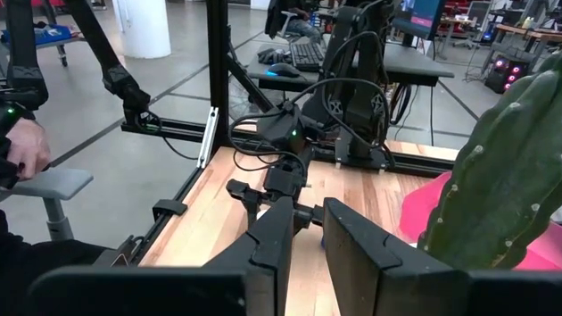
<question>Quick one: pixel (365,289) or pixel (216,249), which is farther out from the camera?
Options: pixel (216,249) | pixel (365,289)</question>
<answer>pixel (216,249)</answer>
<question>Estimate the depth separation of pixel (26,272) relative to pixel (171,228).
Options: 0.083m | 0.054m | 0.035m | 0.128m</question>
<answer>0.083m</answer>
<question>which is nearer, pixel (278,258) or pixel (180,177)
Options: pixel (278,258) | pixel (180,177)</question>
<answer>pixel (278,258)</answer>
